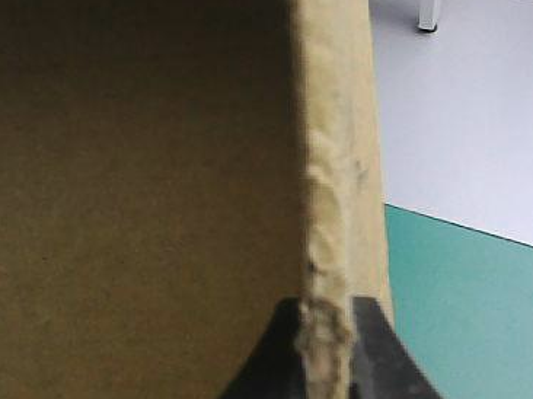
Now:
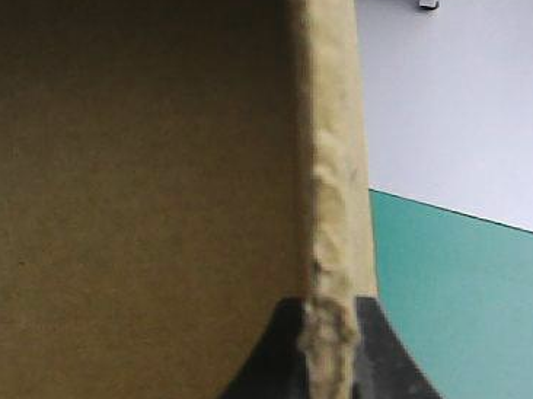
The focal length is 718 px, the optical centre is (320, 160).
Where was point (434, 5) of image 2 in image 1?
[433, 28]
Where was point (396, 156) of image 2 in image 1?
[393, 174]
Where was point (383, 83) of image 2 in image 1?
[381, 103]
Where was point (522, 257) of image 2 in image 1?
[517, 268]
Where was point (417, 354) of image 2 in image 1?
[416, 357]
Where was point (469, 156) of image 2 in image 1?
[464, 176]
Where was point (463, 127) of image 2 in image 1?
[459, 148]
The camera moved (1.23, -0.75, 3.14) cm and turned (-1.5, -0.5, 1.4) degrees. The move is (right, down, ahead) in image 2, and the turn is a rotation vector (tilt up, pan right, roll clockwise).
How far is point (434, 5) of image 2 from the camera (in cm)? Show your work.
In image 1: (433, 28)
Lens distortion: small
Corrected for the turn = (433, 28) rotated by (1.5, 0.5, -1.4) degrees = (437, 5)
Disparity in x = 437 - 434 = 3 px, too small to triangulate
Depth by eye ≈ 228.2 cm
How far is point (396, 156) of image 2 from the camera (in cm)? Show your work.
In image 1: (393, 174)
Lens distortion: small
Corrected for the turn = (393, 174) rotated by (1.5, 0.5, -1.4) degrees = (399, 153)
Disparity in x = 399 - 396 = 3 px, too small to triangulate
Depth by eye ≈ 187.5 cm
